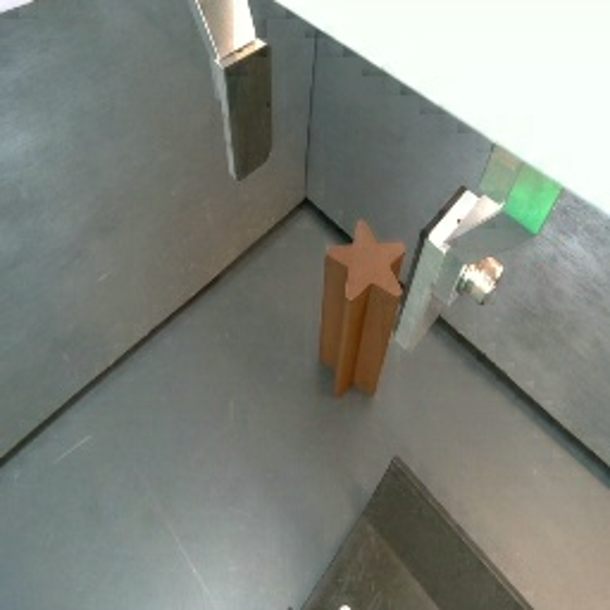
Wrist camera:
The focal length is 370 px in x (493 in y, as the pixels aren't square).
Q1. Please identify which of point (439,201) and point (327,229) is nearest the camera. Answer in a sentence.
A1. From the camera's viewpoint, the closer of point (439,201) and point (327,229) is point (439,201).

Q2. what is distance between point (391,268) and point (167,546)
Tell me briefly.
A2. The straight-line distance between point (391,268) and point (167,546) is 21.1 cm.

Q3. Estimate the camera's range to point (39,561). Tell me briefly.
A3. The range from the camera to point (39,561) is 25.3 cm.

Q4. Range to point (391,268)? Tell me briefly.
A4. In camera coordinates, point (391,268) has a depth of 24.8 cm.

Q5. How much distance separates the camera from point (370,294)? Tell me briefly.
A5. The picture puts point (370,294) at a depth of 24.4 cm.

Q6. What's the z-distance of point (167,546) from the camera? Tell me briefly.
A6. The camera sees point (167,546) at a depth of 25.8 cm.

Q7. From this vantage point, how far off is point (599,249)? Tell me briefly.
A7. The depth at point (599,249) is 28.0 cm.

